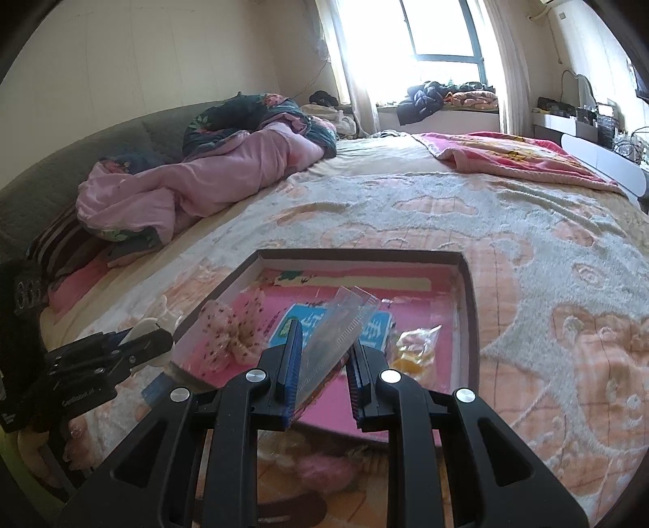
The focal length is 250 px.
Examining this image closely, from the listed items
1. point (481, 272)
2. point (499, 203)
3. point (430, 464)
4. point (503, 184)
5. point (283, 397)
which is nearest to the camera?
point (430, 464)

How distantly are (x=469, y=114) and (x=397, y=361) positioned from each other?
2.836m

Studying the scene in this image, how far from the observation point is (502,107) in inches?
64.51

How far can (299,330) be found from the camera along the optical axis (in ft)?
0.372

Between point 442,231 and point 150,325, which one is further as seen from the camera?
point 442,231

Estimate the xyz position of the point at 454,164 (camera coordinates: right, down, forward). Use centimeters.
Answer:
(42.9, -33.0, 67.1)

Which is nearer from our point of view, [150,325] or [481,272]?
[150,325]

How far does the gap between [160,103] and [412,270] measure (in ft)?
6.273

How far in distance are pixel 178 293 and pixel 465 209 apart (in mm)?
572

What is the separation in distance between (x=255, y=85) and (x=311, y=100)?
63.4cm

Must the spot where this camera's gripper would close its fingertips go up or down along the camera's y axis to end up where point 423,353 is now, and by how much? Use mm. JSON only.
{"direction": "down", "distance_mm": 36}

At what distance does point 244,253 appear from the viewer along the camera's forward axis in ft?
1.548

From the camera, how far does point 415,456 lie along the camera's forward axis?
4.4 cm

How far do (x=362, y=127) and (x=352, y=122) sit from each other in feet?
0.768

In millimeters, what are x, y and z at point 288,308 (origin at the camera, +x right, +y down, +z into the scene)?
(-41, 51, 303)

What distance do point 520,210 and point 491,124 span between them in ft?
7.994

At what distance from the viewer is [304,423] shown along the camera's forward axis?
0.141 metres

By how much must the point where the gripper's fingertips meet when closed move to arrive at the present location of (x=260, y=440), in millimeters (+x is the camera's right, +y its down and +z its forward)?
(-46, 90, 17)

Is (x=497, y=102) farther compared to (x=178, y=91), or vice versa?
(x=497, y=102)

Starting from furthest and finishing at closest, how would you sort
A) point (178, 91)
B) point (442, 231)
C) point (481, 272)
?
1. point (178, 91)
2. point (442, 231)
3. point (481, 272)

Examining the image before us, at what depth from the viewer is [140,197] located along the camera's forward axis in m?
0.613

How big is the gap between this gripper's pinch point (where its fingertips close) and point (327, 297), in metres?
0.178

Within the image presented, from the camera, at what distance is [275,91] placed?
236.1 cm

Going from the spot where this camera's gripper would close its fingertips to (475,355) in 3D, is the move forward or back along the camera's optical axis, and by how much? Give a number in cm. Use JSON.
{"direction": "forward", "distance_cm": 2.6}

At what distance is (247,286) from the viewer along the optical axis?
0.363 meters

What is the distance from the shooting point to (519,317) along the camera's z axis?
206mm

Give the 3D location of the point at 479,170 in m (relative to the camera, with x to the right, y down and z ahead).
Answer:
(0.450, -0.274, 0.570)
